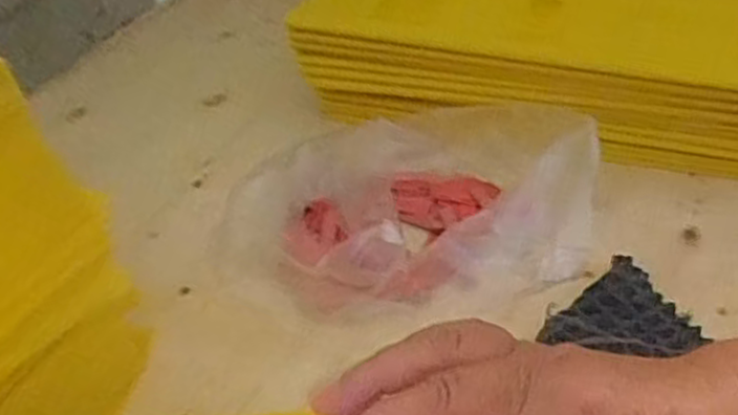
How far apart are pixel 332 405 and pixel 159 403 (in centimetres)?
24.3

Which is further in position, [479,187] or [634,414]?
[479,187]

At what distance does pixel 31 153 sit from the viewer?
38.8 centimetres

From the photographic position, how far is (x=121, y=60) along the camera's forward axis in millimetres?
774

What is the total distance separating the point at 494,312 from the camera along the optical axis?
45.9cm

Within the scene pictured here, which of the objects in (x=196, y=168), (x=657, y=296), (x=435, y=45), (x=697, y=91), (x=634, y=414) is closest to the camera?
(x=634, y=414)

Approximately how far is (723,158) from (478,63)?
7.26 inches

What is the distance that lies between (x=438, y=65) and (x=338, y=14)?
0.081 meters

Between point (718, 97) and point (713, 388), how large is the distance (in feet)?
0.951

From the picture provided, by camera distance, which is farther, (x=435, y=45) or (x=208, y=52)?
(x=208, y=52)

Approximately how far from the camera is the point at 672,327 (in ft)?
1.426

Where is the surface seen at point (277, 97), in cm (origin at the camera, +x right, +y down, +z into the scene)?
(-7.0, -8.9, 68.3)

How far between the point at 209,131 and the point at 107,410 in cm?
26.3

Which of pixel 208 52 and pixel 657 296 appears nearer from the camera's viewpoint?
pixel 657 296

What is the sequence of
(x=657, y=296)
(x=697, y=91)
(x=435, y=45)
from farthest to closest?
(x=435, y=45)
(x=697, y=91)
(x=657, y=296)

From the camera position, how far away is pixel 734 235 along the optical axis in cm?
48.6

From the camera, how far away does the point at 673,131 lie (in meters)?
0.528

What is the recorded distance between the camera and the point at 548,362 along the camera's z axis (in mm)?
261

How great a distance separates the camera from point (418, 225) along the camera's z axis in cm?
54.1

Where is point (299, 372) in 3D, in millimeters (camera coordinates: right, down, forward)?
(-37, 96, 472)

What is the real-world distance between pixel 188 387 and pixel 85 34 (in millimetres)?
529

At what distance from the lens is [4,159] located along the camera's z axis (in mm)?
373

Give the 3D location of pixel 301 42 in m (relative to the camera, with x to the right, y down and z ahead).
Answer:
(-0.045, -0.120, 0.608)
